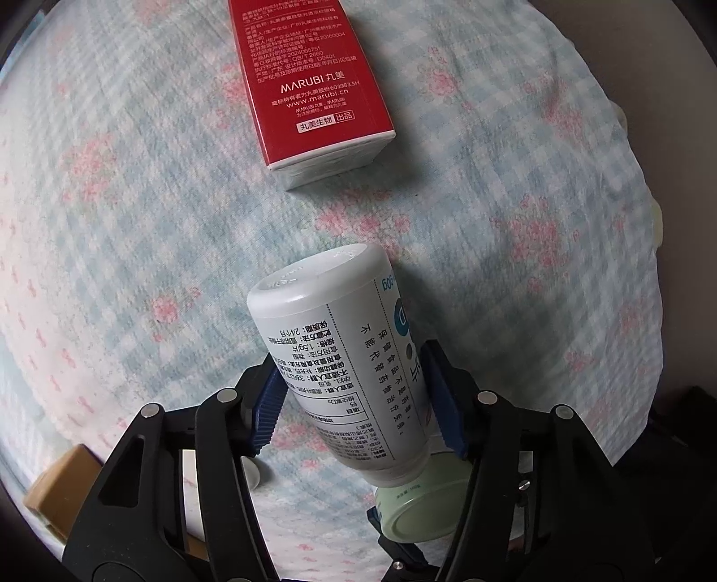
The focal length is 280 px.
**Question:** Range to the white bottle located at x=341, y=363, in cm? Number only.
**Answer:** 7.7

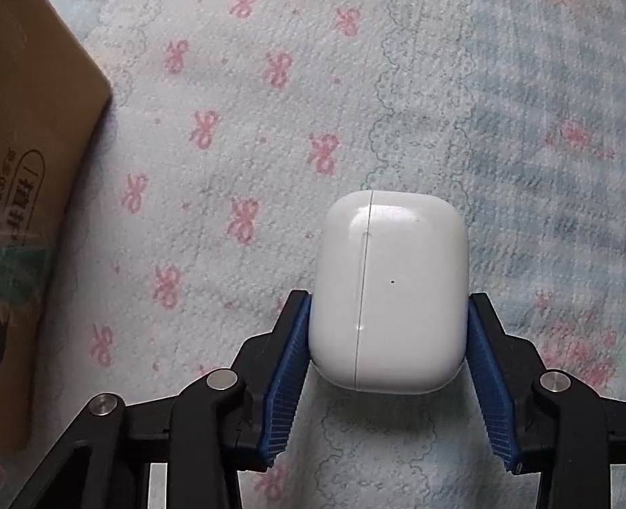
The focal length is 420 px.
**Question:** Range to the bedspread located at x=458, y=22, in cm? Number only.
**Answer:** 15.5

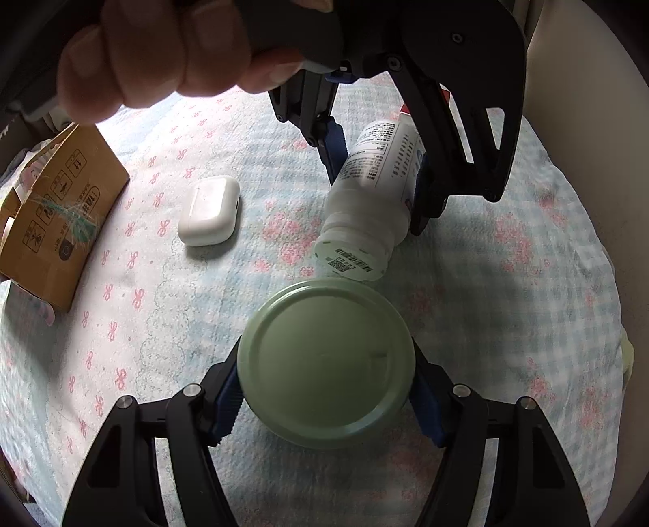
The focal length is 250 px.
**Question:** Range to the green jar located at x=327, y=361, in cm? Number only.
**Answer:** 9.1

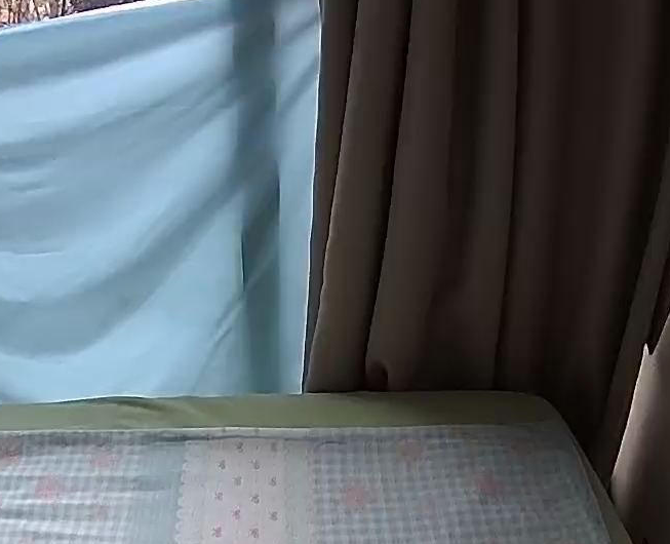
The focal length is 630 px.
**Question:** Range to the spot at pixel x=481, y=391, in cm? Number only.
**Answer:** 103.2

